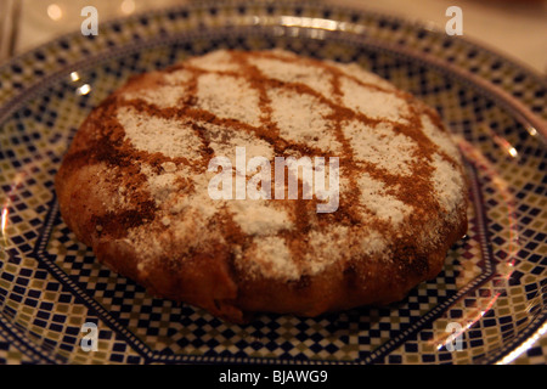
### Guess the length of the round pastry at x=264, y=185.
13.8 cm

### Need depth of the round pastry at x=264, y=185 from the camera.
27.0 cm

